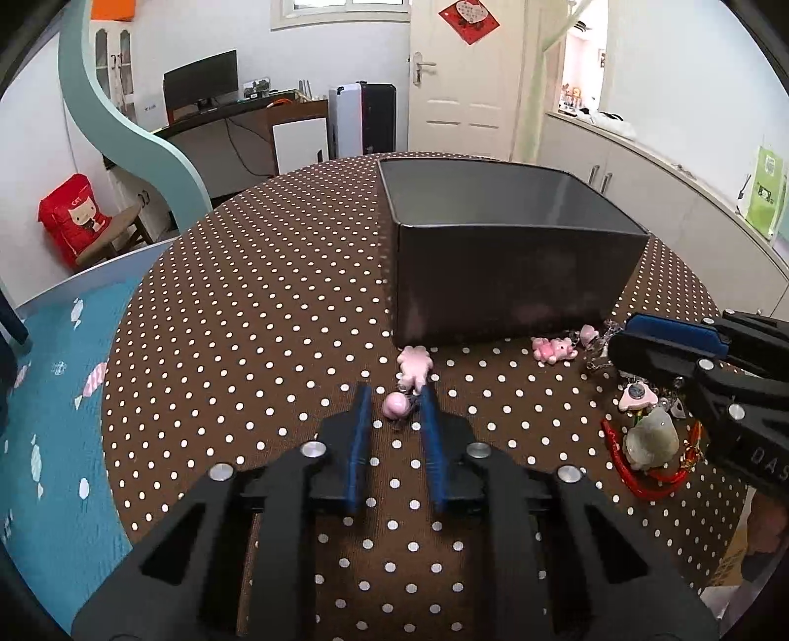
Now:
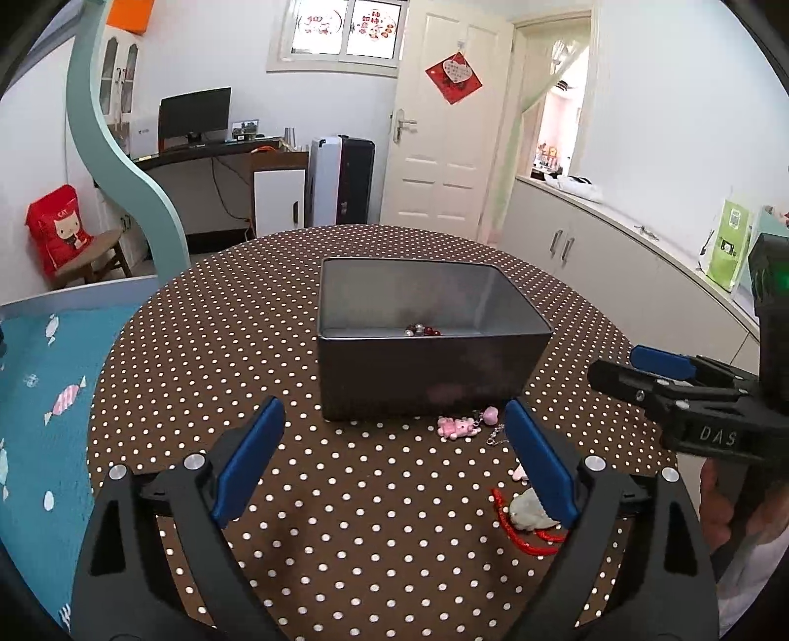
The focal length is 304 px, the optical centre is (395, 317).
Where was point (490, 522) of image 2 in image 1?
[604, 463]
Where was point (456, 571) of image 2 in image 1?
hidden
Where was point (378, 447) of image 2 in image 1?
[469, 378]
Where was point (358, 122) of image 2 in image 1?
[374, 68]
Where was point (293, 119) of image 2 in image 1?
[305, 73]
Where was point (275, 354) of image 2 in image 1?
[324, 279]
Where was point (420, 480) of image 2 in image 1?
[524, 415]
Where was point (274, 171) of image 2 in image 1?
[294, 122]
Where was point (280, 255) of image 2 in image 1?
[316, 184]
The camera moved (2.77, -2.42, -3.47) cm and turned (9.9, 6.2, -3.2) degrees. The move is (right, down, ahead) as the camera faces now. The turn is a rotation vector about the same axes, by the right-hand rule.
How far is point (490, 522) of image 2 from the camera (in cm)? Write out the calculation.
In image 1: (604, 463)
Lens distortion: too large to triangulate
Depth ≈ 13.3 cm
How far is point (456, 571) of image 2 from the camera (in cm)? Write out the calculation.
In image 1: hidden, so can't triangulate
Depth ≈ 10.9 cm
